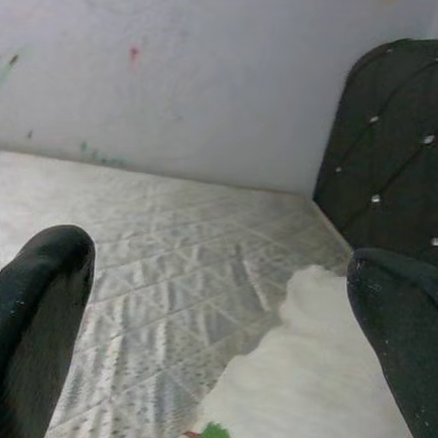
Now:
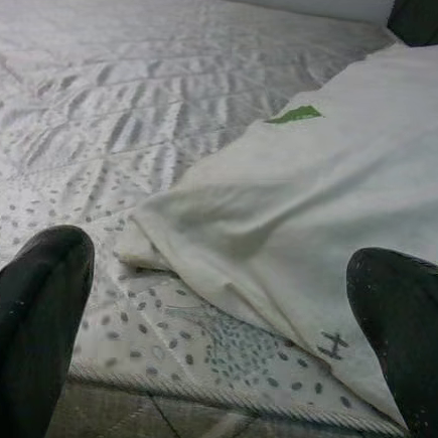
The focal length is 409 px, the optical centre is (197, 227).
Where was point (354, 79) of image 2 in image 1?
[268, 373]
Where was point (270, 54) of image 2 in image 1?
[209, 248]
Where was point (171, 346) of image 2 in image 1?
out of view
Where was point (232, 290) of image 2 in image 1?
out of view
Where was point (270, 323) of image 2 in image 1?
out of view
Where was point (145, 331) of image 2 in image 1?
out of view
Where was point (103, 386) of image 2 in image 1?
out of view
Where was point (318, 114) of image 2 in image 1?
out of view
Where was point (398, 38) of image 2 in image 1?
[322, 214]
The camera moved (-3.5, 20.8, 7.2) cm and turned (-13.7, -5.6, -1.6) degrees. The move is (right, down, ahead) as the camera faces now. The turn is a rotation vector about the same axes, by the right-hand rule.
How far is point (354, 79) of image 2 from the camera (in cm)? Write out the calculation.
Same point in image 1: (268, 373)
Lens distortion: small
With the camera's turn undone = (268, 373) rotated by (13.7, 5.6, 1.6) degrees = (302, 274)
Shift in y = 274 − 79 = 195 px
Pixels from centre = 274 − 227 = 47 px
Depth = (focal length × move down − pixels from centre × move ahead) / shift = (409 × 20.8 − 47 × 7.2) / 195 = (8507.2 − 338.4) / 195 = 8168.8 / 195 = 41.9 cm
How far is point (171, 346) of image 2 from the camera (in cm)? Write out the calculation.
Same point in image 1: out of view, so can't triangulate
Depth by eye ≈ 30.5 cm
